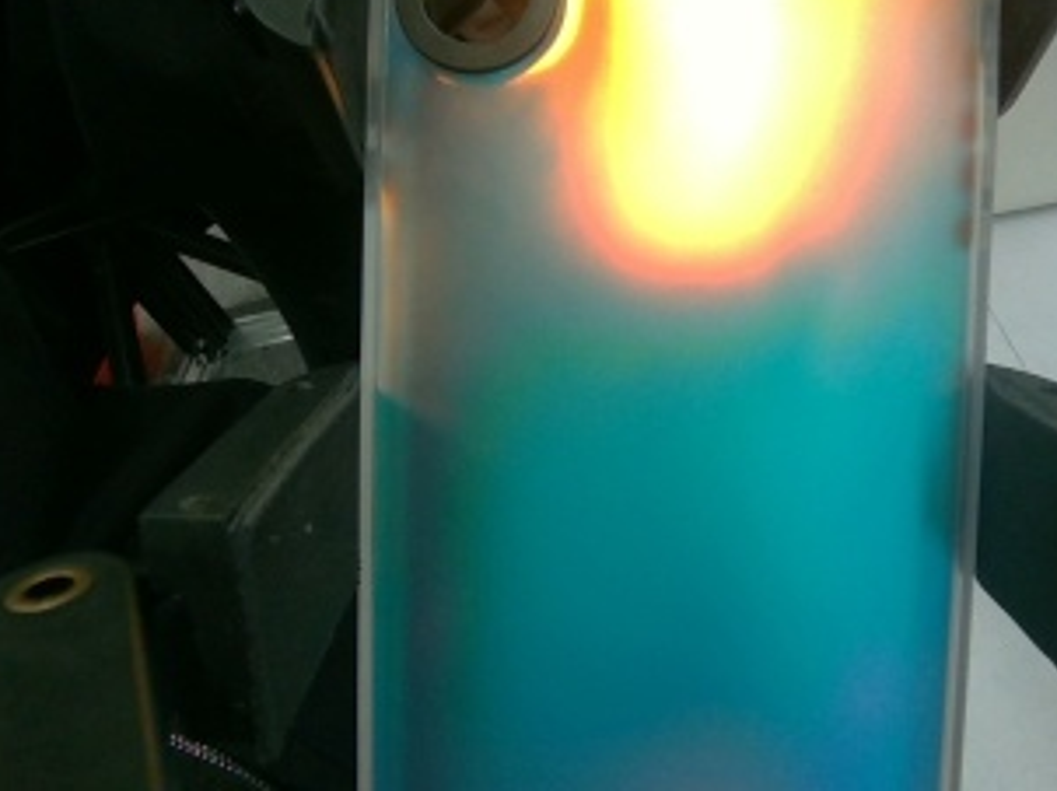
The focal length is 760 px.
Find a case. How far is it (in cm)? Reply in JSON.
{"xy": [673, 460], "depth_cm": 7.8}
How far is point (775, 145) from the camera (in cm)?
7.7
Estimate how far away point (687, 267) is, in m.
0.077
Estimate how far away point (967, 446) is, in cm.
7.9
